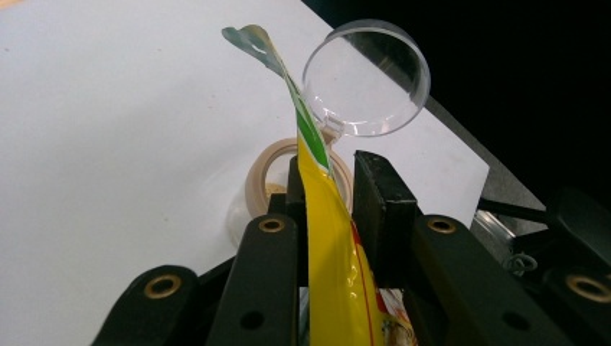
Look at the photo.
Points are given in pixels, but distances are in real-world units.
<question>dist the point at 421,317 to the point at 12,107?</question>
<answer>328 millimetres.</answer>
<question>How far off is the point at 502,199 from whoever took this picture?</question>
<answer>1358 millimetres.</answer>
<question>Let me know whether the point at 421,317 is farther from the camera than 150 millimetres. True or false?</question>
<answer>False.</answer>
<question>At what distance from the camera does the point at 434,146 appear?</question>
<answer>422 millimetres.</answer>
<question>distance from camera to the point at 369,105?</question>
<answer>219 millimetres.</answer>
